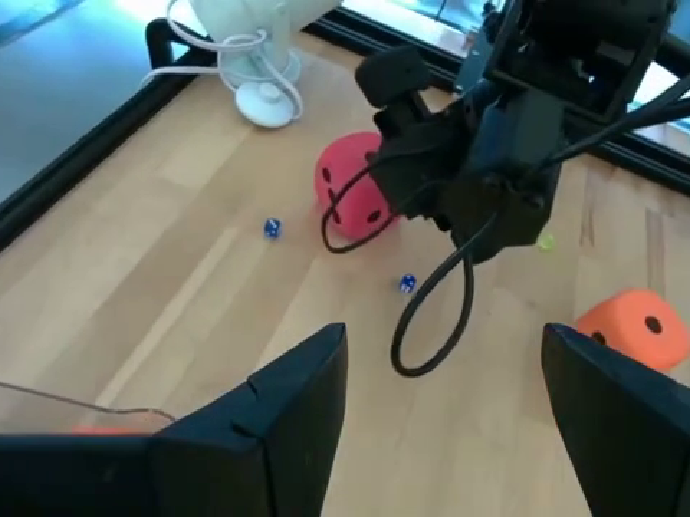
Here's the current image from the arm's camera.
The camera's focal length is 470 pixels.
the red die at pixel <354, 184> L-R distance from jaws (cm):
5.5 to the left
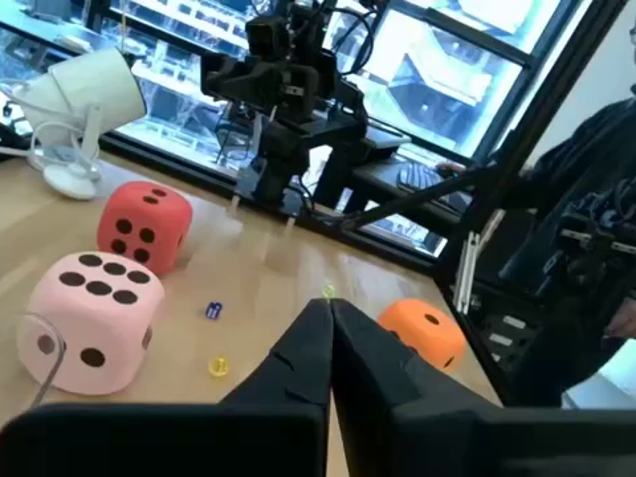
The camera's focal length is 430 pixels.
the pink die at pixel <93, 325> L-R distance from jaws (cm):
14.1 to the left
